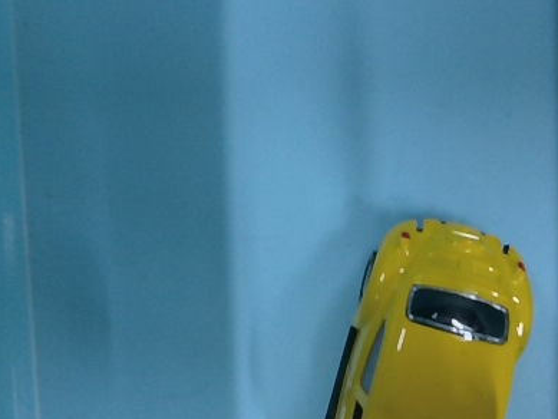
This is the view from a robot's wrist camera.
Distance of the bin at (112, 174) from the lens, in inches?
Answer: 7.8 inches
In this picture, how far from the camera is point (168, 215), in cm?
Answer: 19.7 centimeters
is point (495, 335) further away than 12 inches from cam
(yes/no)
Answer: no
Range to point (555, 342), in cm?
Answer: 19.1 centimeters
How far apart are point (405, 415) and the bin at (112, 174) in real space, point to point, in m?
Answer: 0.106 meters
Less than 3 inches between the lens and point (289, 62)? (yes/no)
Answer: no
